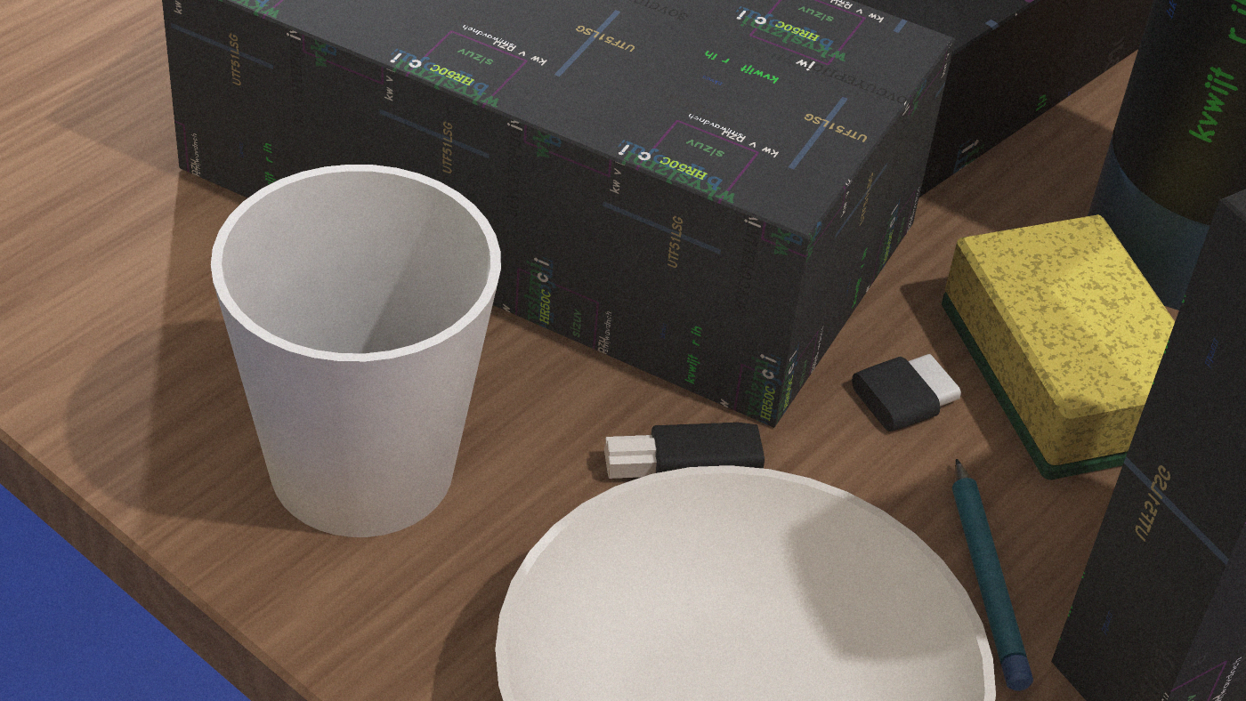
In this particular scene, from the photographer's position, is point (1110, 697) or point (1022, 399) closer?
point (1110, 697)

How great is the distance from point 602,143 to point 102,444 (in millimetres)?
182

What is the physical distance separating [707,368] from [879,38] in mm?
124

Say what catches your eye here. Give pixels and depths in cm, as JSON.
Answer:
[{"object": "pen", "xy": [991, 581], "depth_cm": 63.4}]

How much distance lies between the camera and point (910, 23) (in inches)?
27.58

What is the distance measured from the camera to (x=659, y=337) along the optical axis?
682mm

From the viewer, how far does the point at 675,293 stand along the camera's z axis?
66.5 cm

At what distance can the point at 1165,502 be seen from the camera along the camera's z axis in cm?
55.0

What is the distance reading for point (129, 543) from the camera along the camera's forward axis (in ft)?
2.074

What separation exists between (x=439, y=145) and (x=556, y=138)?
0.156 feet

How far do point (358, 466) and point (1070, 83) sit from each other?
1.141 feet

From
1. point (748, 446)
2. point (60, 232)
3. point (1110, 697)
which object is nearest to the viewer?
point (1110, 697)

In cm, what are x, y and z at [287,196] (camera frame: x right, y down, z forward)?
(-9.8, -4.5, 61.7)

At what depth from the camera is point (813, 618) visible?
2.039 ft

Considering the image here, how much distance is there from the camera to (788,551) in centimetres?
62.7

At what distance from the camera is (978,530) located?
2.126ft

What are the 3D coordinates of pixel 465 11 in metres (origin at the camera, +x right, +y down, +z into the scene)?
(-0.052, -0.111, 0.688)

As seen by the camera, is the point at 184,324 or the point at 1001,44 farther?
the point at 1001,44
